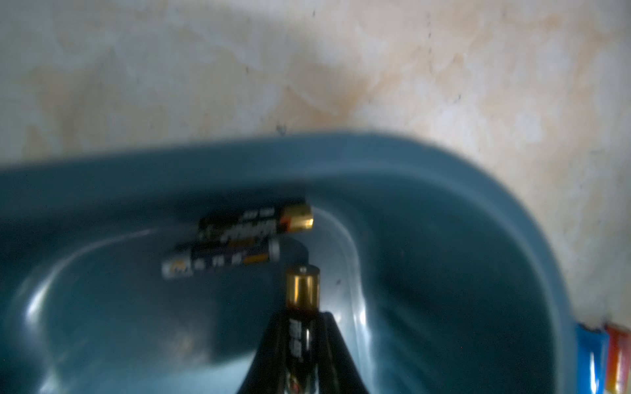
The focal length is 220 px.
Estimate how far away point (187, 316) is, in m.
0.09
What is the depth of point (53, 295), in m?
0.08
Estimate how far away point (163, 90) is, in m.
0.08
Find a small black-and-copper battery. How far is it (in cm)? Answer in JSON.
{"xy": [301, 301], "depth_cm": 7.9}
